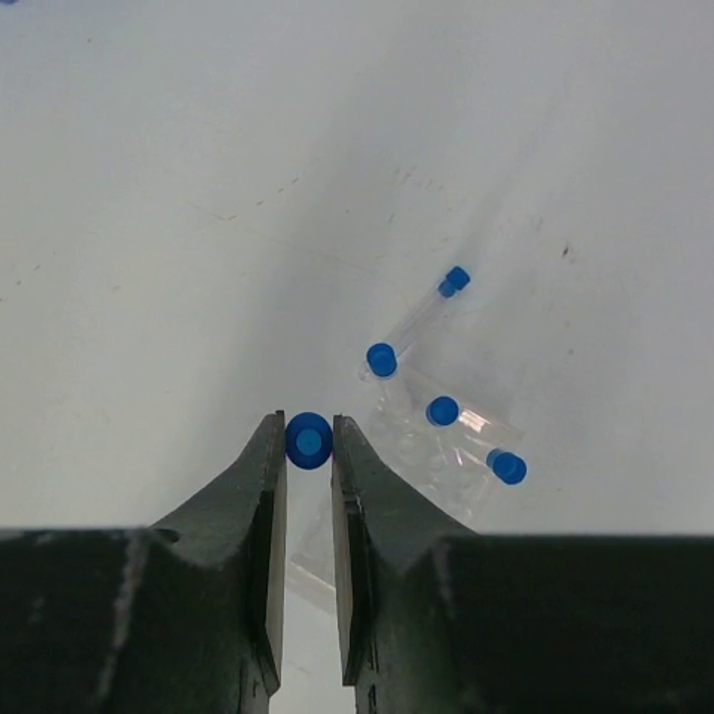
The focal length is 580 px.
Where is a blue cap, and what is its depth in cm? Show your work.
Position in the image: (310, 439)
Edge pixels: (309, 412), (309, 469)
Apparent size = 469 - 412 = 57 px
True size ≈ 1.4 cm
Depth = focal length * true size / apparent size = 580 * 1.4 / 57 = 14.2 cm
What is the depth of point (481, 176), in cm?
35.8
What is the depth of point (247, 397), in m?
0.348
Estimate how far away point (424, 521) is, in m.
0.081
